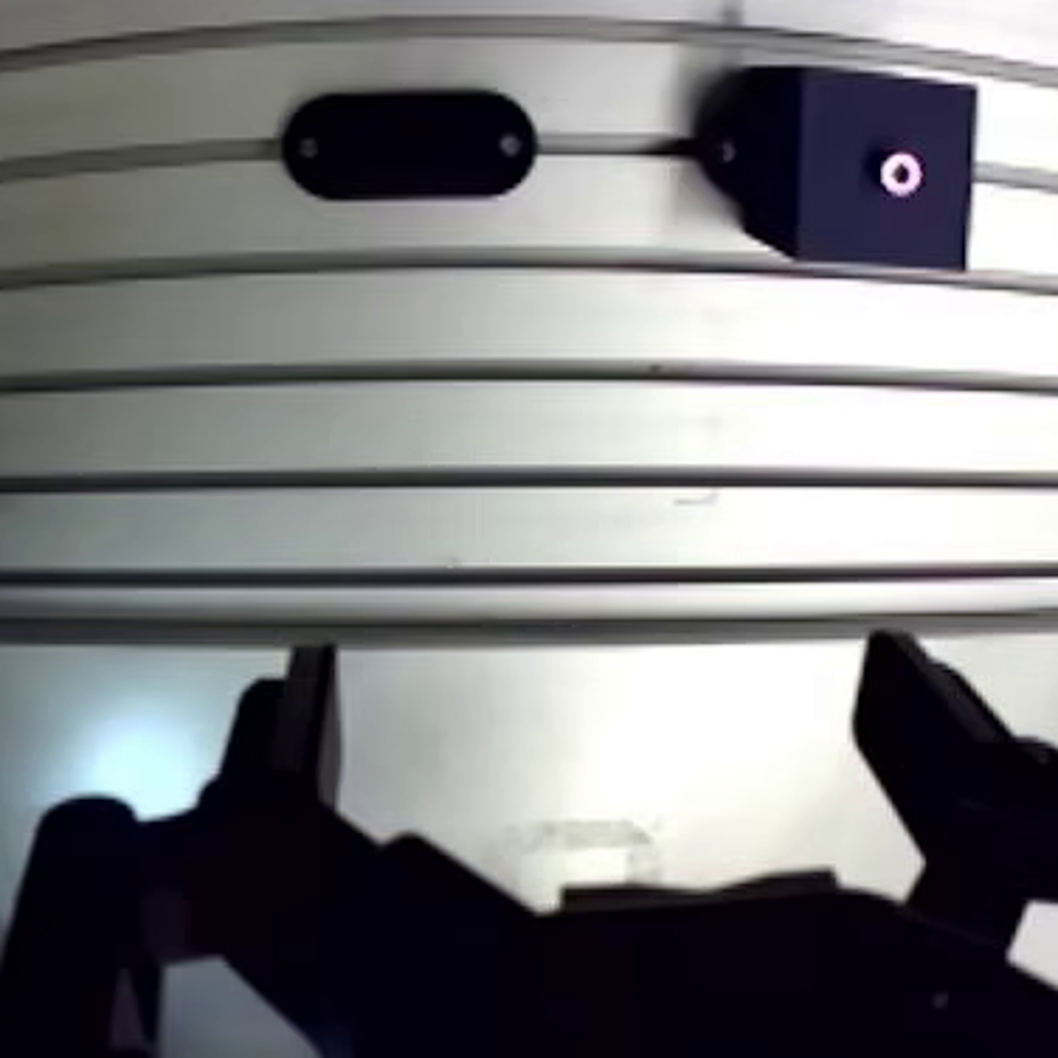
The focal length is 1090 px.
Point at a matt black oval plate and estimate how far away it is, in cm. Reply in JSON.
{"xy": [378, 144], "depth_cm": 41.3}
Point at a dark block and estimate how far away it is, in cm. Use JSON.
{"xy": [831, 144], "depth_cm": 35.8}
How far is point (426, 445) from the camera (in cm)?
48.4
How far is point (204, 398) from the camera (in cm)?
47.8
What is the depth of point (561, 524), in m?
0.498
